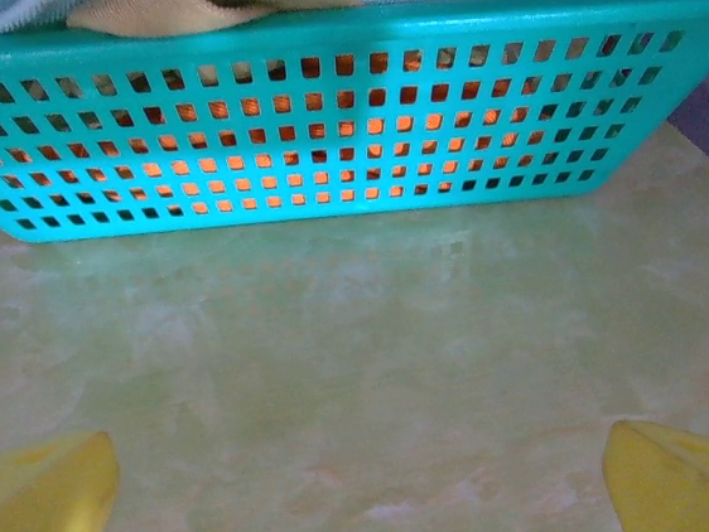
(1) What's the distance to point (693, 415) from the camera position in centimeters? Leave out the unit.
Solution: 17
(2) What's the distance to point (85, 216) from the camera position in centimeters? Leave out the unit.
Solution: 21
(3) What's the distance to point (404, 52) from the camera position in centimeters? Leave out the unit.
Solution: 15
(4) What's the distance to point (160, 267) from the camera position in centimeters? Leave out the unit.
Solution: 21
